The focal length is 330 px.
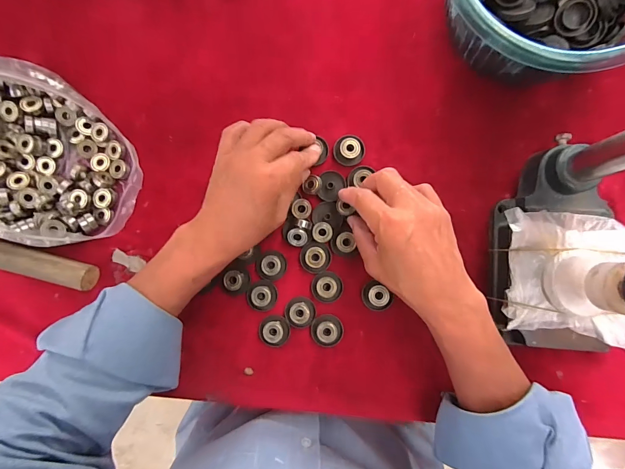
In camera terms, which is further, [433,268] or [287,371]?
[287,371]

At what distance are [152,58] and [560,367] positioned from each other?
0.554m

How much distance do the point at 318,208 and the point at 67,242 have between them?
0.276 meters

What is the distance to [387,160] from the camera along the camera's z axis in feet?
1.162

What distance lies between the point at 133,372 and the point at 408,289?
24.6 cm

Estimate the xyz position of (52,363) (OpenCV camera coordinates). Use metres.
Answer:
(-0.209, 0.104, 0.262)

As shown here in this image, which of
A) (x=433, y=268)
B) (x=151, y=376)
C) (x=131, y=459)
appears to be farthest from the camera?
(x=131, y=459)

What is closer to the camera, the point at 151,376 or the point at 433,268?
the point at 433,268

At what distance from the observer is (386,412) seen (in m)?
0.336

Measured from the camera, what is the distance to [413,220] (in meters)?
0.265

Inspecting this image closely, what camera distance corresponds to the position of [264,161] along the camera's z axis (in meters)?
0.285

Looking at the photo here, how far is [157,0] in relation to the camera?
38.7 cm

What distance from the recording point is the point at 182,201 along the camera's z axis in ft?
1.212

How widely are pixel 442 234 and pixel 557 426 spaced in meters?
0.178

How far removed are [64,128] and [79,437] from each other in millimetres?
316

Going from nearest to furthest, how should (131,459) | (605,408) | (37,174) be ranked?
1. (605,408)
2. (37,174)
3. (131,459)

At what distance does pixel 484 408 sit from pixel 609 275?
143 millimetres

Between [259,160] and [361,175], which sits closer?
[259,160]

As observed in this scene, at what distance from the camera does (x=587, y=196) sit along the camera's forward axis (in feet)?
1.027

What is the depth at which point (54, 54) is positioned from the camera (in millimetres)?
388

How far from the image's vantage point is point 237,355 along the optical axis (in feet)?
1.157

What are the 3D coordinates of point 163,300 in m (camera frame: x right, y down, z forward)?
(-0.127, 0.057, 0.278)

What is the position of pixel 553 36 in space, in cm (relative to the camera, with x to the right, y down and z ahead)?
(23.8, -19.6, 32.2)
